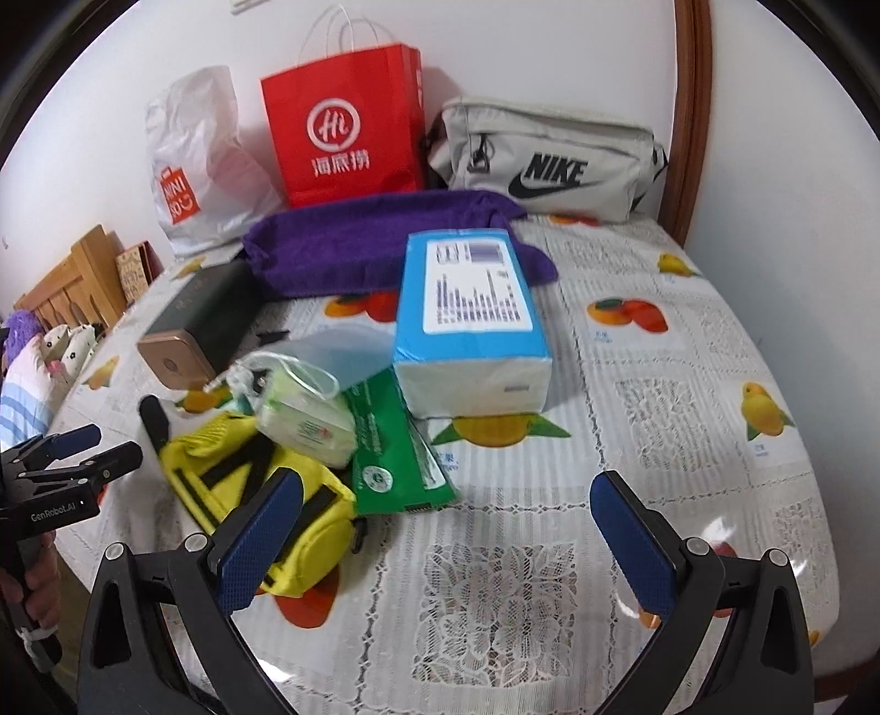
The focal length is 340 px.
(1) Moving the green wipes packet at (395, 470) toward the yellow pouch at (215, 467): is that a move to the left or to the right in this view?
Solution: Left
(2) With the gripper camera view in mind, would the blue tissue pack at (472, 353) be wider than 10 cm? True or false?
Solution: False
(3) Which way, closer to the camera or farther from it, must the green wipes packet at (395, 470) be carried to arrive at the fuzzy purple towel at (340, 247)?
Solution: Farther
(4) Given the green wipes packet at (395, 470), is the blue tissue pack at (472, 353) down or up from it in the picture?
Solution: Up
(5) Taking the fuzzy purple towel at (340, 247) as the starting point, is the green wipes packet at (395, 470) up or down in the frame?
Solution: Down
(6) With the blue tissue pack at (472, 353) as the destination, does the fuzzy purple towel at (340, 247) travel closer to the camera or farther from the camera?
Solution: Closer
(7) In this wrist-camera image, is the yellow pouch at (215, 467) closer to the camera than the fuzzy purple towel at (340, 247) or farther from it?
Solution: Closer
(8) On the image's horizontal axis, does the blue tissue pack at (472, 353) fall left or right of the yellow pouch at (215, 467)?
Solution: Right
